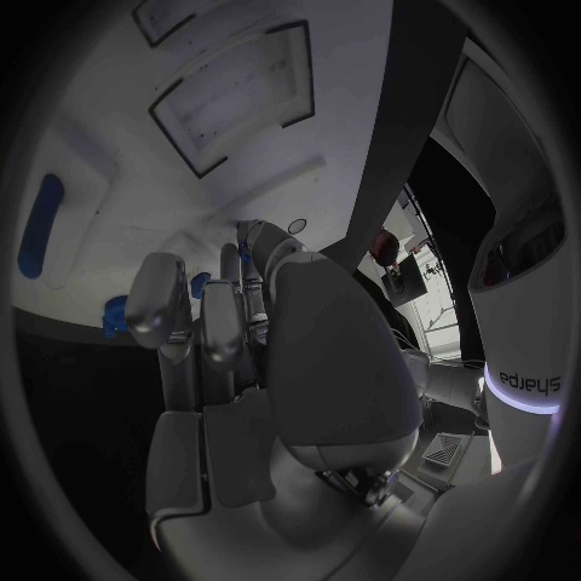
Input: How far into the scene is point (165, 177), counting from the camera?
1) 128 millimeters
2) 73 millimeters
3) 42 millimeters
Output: 2
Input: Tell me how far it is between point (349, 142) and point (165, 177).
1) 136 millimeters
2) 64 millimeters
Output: 1
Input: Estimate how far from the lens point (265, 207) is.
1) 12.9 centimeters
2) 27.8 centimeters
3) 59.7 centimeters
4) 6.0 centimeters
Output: 1
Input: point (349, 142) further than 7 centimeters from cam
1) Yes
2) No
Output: 1
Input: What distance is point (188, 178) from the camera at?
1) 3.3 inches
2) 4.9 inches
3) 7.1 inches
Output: 1
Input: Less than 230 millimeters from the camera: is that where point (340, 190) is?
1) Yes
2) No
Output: 1
